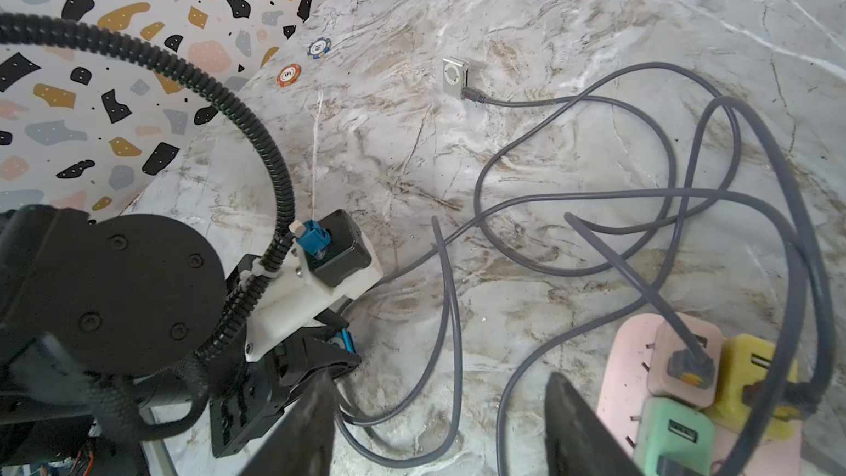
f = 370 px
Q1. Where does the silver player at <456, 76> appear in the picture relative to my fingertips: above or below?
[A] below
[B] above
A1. B

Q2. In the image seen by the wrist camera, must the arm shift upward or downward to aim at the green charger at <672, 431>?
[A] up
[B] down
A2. B

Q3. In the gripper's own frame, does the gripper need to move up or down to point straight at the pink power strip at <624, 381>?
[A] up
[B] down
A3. B

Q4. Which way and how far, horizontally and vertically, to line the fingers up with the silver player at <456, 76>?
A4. 1.5 centimeters right / 0.3 centimeters up

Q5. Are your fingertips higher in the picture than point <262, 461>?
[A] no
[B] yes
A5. B

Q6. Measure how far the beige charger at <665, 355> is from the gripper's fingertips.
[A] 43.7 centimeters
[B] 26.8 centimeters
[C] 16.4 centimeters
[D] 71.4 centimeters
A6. C

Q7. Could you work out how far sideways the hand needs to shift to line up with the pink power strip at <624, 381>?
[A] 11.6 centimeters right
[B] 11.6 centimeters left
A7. A

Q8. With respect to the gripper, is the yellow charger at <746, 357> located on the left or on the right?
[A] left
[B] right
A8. B

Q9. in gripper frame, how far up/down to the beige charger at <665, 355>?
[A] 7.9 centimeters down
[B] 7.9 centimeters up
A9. A

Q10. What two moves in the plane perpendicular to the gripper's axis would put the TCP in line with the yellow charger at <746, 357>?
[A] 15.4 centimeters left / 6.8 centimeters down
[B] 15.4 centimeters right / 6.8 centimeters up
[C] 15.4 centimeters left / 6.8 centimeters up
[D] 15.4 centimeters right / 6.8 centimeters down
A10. D

